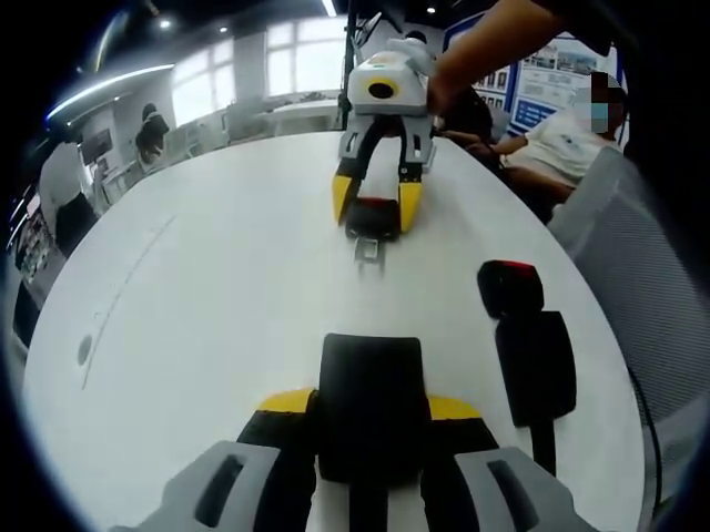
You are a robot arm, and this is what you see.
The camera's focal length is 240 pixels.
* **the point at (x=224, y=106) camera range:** 256.4 cm
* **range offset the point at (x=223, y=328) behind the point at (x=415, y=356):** 4.2 cm
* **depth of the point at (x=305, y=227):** 23.9 cm
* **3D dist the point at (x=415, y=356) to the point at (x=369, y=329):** 5.3 cm
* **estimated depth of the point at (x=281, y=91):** 312.1 cm
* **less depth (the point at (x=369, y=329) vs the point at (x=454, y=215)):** the point at (x=369, y=329)
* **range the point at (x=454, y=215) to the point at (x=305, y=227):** 17.7 cm
